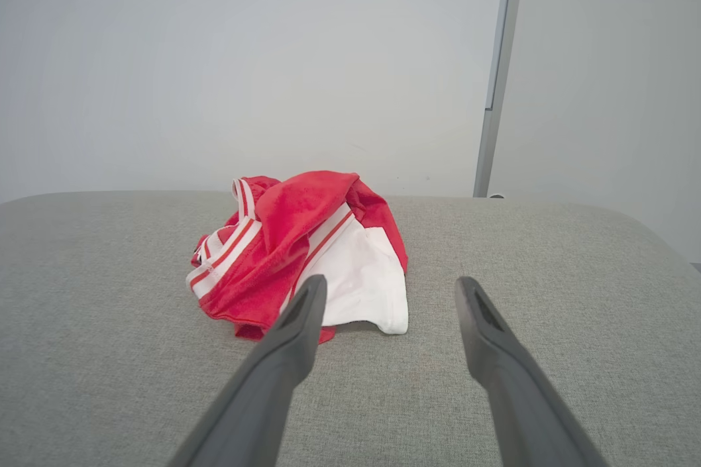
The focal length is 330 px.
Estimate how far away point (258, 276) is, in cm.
23.8
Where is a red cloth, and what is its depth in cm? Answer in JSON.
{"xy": [242, 285], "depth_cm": 23.0}
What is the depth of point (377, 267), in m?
0.299
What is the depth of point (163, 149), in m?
0.695
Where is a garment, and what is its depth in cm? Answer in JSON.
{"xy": [312, 226], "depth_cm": 26.9}
